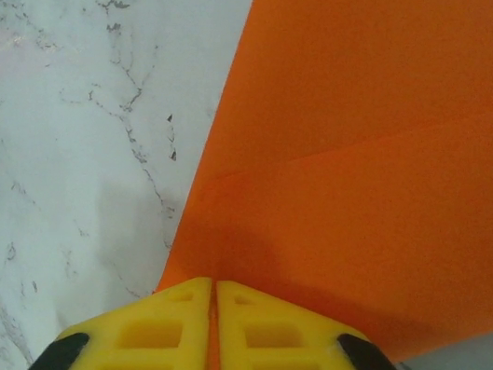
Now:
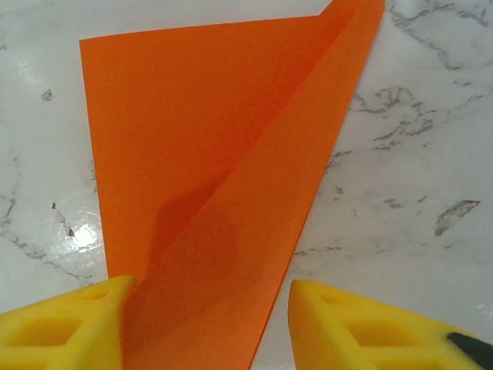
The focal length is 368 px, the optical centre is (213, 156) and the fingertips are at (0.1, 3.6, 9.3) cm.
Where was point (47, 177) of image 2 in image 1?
[175, 83]
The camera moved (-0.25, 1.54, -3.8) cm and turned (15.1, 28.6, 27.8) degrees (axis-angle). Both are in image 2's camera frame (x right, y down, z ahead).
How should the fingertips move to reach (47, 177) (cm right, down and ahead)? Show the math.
In image 1: (175, 83)
Lens distortion: small
With the camera's turn undone = (175, 83) rotated by (-15.1, -28.6, -27.8) degrees = (-44, 257)
Disparity in x = -44 - 47 = -91 px
Pixels from centre = -44 - 213 = -257 px
Depth = (focal length × move right - pixels from centre × move ahead) / disparity = (368 × (-0.25) - (-257) × (-3.8)) / (-91) = (-92 - 976.6) / (-91) = -1068.6 / (-91) = 11.7 cm
Right of the camera = (x - centre x) × depth / focal length = (47 - 213) × 11.7 / 368 = -5.3 cm
Down from the camera = (y - centre y) × depth / focal length = (177 - 156) × 11.7 / 368 = 0.7 cm
Offset = (right, down, depth) - fingertips = (-5.3, 0.7, 11.7) - (0.1, 3.6, 9.3) = (-5.4, -2.9, 2.4) cm
If I closed now, would that point be between the fingertips? no
